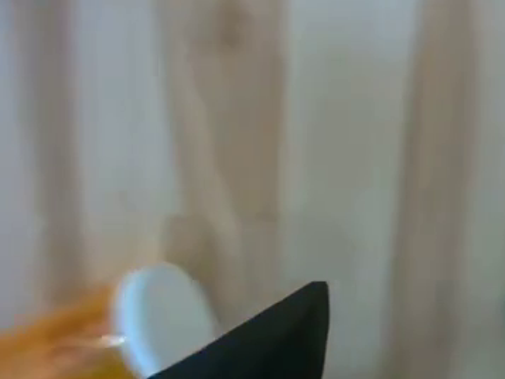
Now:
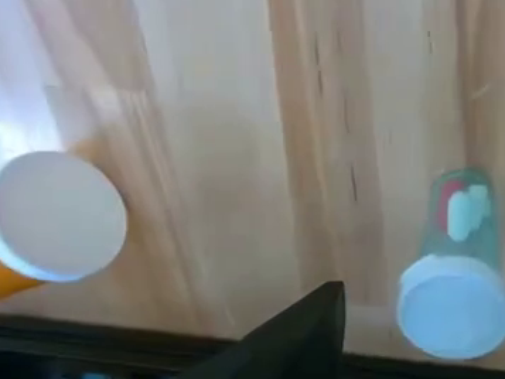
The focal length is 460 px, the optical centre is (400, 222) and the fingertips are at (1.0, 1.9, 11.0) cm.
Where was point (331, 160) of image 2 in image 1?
[423, 277]
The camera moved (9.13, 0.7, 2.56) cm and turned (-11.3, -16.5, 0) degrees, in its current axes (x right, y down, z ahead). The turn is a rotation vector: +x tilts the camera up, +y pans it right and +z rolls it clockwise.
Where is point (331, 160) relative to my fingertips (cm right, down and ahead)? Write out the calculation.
Same point in image 1: (423, 277)
Lens distortion: small
Without the rotation = (423, 277) rotated by (11.3, 16.5, 0) degrees = (562, 186)
Shift in x = 562 − 331 = 231 px
Pixels from centre = 562 − 400 = 162 px
Depth = (focal length × move right − pixels from centre × move ahead) ÷ shift = (460 × 9.13 − 162 × 2.56) ÷ 231 = (4199.8 − 414.72) ÷ 231 = 3785.08 ÷ 231 = 16.4 cm
Right of the camera = (x − centre x) × depth ÷ focal length = (331 − 400) × 16.4 ÷ 460 = -2.5 cm
Down from the camera = (y − centre y) × depth ÷ focal length = (160 − 222) × 16.4 ÷ 460 = -2.2 cm
Offset = (right, down, depth) − fingertips = (-2.5, -2.2, 16.4) − (1.0, 1.9, 11.0) = (-3.5, -4.1, 5.4) cm
Would the fingertips close on that exact spot? no
